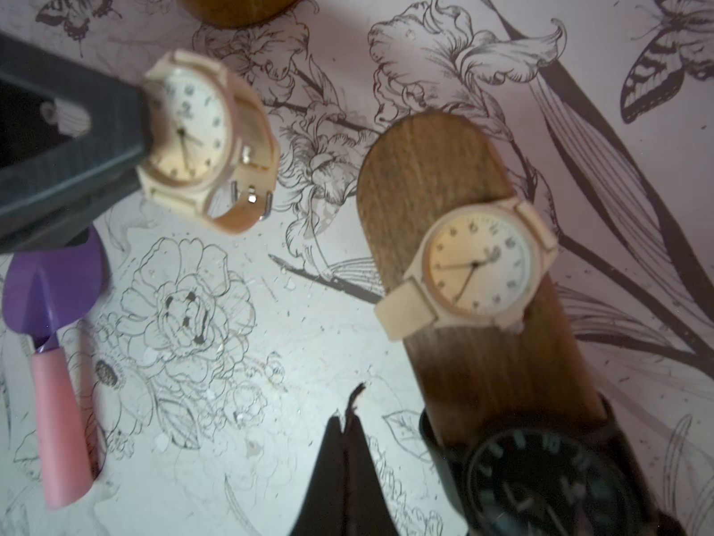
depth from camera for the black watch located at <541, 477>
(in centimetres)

8.2 centimetres.

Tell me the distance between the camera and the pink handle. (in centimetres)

20.9 centimetres.

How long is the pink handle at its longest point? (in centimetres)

10.0 centimetres.

